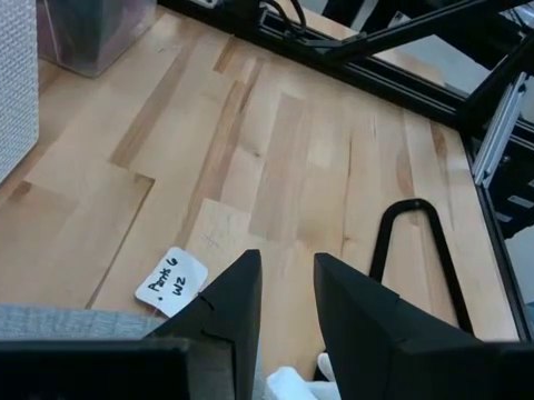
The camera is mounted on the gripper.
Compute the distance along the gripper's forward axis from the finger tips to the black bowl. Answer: No black bowl in view, so I can't say.
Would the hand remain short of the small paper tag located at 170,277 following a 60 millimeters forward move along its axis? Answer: yes
